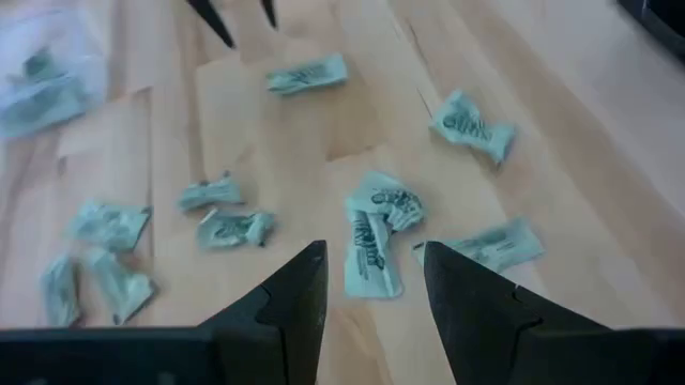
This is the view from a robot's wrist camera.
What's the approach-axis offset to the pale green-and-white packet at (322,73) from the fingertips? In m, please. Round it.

Around 0.18 m to go.

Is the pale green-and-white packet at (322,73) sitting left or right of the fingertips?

Left, as far as I can tell.

